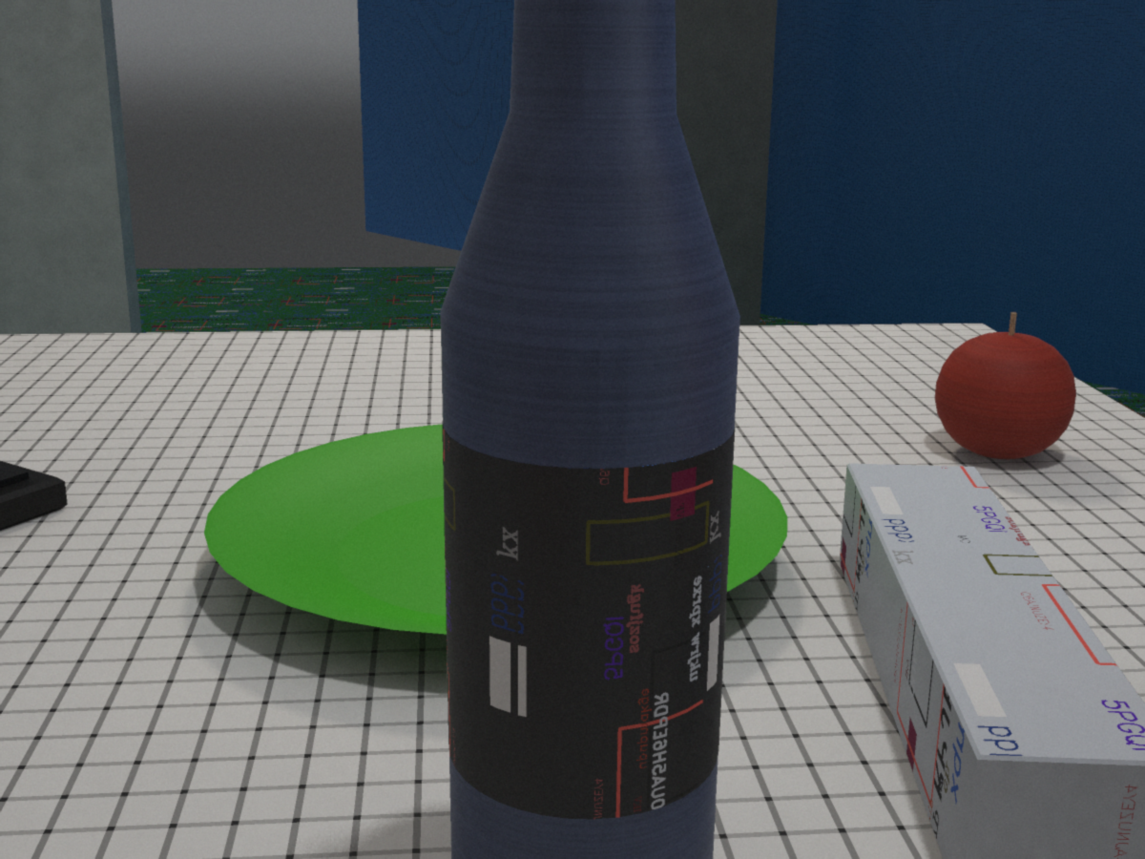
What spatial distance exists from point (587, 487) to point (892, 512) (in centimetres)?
21.4

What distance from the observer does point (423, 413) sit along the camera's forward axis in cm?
66.9

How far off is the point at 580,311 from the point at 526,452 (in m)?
0.029

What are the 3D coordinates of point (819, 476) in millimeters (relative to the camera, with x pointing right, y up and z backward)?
(109, -21, -585)

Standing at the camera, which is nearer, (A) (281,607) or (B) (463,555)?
(B) (463,555)

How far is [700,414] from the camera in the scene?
0.821 feet

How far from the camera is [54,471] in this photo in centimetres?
58.1

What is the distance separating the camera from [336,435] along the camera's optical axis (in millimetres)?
633

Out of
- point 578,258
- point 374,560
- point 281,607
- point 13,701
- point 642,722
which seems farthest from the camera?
point 374,560

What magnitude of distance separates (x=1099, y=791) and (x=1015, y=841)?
0.022 meters

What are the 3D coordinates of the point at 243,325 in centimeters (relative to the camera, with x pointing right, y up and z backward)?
(-97.0, 30.5, -389.9)

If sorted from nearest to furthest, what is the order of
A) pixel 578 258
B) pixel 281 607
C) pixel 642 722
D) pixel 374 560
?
pixel 578 258, pixel 642 722, pixel 281 607, pixel 374 560

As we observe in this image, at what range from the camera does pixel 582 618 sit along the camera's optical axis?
0.254 meters

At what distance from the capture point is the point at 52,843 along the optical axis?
0.324m

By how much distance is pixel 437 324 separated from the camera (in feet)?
12.918

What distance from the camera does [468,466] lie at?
0.840ft

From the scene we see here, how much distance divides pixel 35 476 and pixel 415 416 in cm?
19.2

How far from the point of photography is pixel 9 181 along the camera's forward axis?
2.911 metres

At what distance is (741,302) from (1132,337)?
1055 millimetres

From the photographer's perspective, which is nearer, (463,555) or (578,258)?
(578,258)

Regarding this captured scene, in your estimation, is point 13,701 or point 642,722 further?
point 13,701

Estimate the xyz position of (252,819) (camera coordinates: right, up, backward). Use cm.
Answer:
(-8.1, -9.8, -33.4)

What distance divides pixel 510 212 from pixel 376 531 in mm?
283
